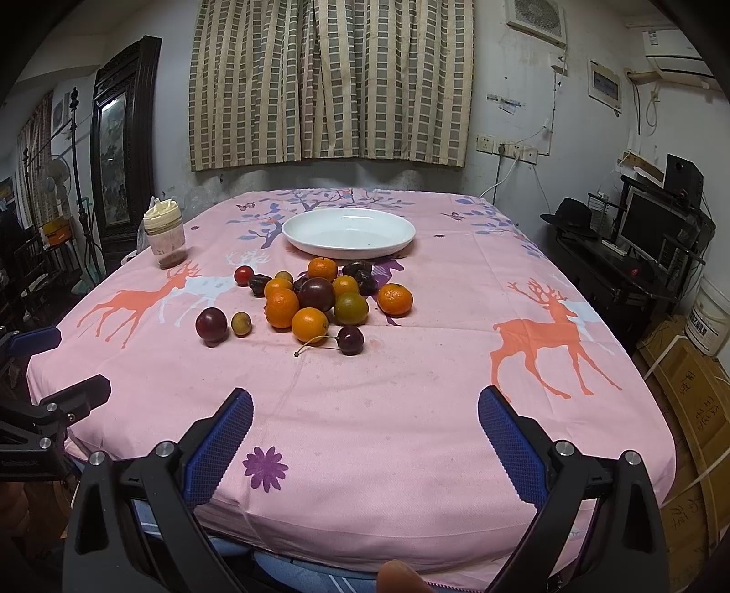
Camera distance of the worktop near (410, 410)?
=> ~8.8 in
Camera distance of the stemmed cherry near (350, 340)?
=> ~10.8 in
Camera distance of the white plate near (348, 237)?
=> ~21.6 in
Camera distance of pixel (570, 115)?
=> ~36.1 in
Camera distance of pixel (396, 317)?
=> ~13.5 in
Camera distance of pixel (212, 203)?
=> ~53.1 in
